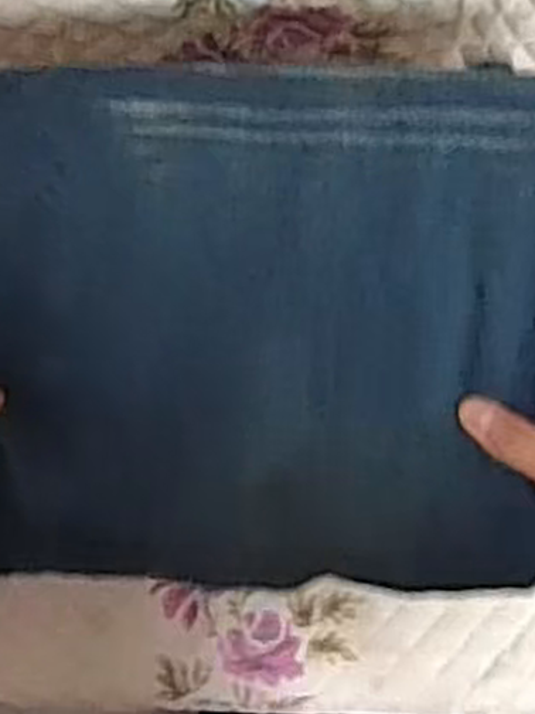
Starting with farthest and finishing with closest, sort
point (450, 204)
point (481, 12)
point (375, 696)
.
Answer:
point (375, 696)
point (481, 12)
point (450, 204)

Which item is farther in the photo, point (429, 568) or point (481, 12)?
point (481, 12)

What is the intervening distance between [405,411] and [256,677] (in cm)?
38.4

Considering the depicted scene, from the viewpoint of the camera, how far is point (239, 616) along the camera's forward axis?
2.595 ft

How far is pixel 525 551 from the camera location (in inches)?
18.69

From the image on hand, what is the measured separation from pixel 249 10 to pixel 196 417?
0.788 ft

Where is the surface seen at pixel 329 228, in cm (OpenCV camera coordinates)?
(2.6, -5.5, 46.3)

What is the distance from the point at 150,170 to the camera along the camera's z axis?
46.4cm

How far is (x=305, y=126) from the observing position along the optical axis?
1.526ft

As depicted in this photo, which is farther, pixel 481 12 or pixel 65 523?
pixel 481 12

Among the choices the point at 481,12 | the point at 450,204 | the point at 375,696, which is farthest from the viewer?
the point at 375,696

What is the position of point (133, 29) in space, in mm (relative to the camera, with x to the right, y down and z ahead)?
(-75, -182, 590)

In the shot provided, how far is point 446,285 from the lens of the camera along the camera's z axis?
0.459 metres

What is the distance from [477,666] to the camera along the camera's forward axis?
787 mm

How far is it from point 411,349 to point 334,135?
0.318 ft

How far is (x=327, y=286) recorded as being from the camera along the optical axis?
46.2 centimetres

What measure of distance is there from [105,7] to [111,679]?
0.471 meters

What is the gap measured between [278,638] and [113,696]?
0.123 m

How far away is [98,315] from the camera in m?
0.465

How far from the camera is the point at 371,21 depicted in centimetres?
57.7

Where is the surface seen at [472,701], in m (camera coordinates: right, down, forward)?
(0.141, 0.235, 0.790)

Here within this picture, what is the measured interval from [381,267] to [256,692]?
427 millimetres

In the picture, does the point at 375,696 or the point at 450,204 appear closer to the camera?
the point at 450,204
